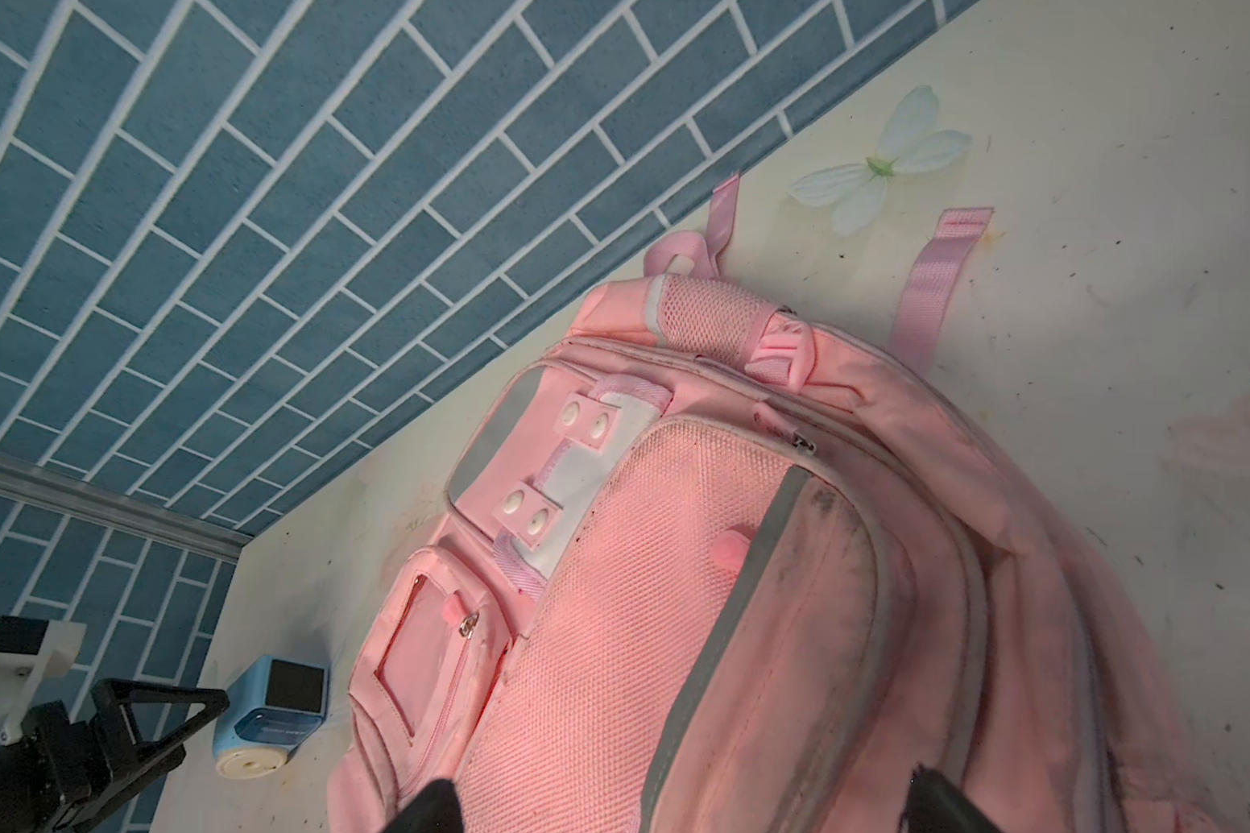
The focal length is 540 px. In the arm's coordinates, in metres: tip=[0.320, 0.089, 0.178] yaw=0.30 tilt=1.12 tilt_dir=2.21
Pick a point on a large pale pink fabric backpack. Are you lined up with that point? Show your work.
Large pale pink fabric backpack: pixel (745, 591)
Spot straight below the gripper: (866, 820)
Offset right in the image ≈ -0.020 m
Offset up in the image ≈ 0.064 m
Image right, in the arm's axes = (cos(yaw), sin(yaw)) = (cos(0.30), sin(0.30)) = (0.955, 0.296)
Image up, in the arm's axes = (-sin(yaw), cos(yaw)) = (-0.296, 0.955)
Move = offset right * image right + offset up * image up = -0.020 * (0.955, 0.296) + 0.064 * (-0.296, 0.955) = (-0.038, 0.055) m
Goal = tip + move = (0.320, 0.089) + (-0.038, 0.055) = (0.282, 0.144) m
Distance to move = sqrt((-0.038)^2 + 0.055^2) = 0.067 m
Lined up (within 0.02 m)? 0.067 >= 0.02, so no
